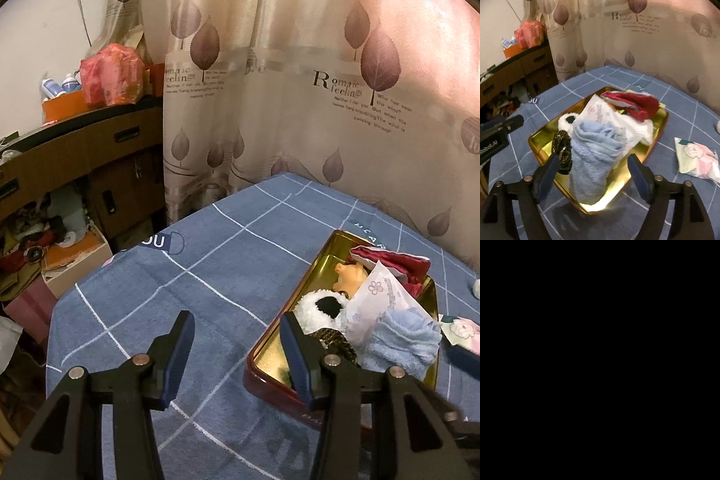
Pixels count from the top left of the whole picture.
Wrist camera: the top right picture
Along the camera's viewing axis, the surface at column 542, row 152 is 0.20 m out.
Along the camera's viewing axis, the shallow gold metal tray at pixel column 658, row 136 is 0.17 m out.
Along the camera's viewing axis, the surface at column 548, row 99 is 0.35 m out.
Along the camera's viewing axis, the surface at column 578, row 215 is 0.12 m out.
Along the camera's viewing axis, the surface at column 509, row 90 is 0.74 m out.
